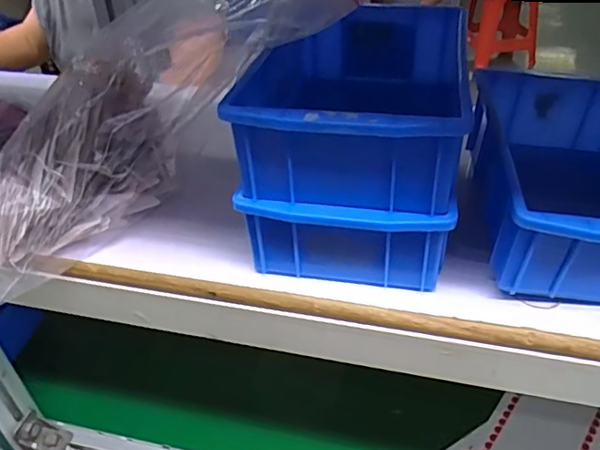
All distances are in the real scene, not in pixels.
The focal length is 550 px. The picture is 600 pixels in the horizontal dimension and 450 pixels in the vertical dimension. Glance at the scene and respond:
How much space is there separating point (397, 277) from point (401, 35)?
0.203m

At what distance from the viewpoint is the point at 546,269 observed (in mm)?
316

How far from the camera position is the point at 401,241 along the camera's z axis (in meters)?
0.323

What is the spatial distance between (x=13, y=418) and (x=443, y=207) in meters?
0.439

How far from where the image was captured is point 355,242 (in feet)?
1.092

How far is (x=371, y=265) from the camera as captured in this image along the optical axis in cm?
34.1

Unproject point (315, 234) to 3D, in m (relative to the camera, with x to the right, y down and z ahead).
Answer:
(0.010, 0.006, 0.336)

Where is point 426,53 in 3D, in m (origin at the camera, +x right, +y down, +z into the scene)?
(0.101, -0.136, 0.433)

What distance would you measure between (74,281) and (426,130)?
0.266 meters

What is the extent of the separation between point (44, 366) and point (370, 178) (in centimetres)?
60.2

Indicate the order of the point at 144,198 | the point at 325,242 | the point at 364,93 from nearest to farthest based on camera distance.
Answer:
the point at 325,242 → the point at 144,198 → the point at 364,93

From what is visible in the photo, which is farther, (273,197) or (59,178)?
(59,178)

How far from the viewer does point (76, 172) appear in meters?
0.382

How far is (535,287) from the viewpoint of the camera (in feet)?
1.063

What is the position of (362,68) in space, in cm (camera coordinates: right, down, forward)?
(5.2, -13.0, 45.7)

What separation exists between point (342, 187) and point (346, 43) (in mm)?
184

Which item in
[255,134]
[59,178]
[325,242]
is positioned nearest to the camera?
[255,134]

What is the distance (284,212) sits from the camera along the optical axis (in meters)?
0.324

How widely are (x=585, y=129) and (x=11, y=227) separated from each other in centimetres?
44.6

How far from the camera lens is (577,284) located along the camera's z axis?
318mm

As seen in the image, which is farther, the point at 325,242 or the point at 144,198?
the point at 144,198

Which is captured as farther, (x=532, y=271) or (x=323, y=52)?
(x=323, y=52)

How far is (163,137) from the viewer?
42.1 centimetres
